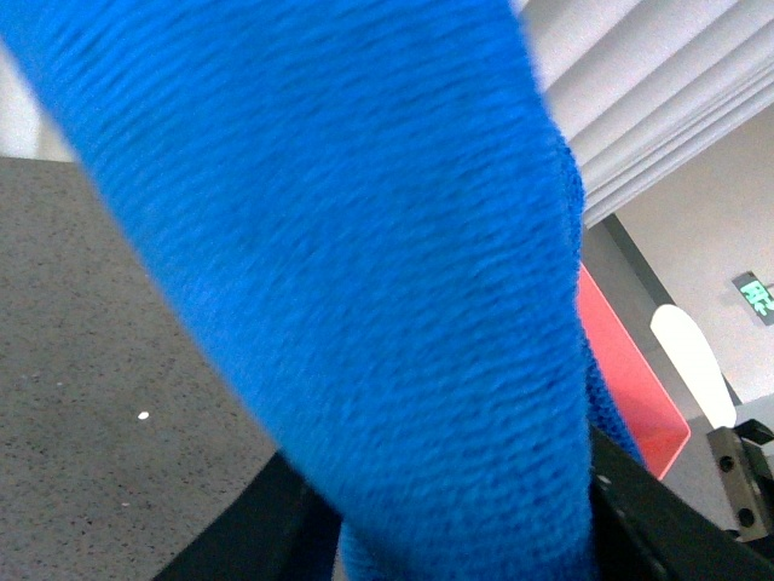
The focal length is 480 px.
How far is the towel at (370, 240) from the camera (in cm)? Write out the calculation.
Real size ≈ 5.7 cm
Edges: (202, 349), (553, 123)
Apparent size = √((553 − 202)² + (349 − 123)²) = 417 px
Depth = focal length × real size ÷ apparent size = 480 × 5.7 ÷ 417 = 6.6 cm
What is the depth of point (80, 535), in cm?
29.1
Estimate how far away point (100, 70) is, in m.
0.060
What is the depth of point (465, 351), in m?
0.061
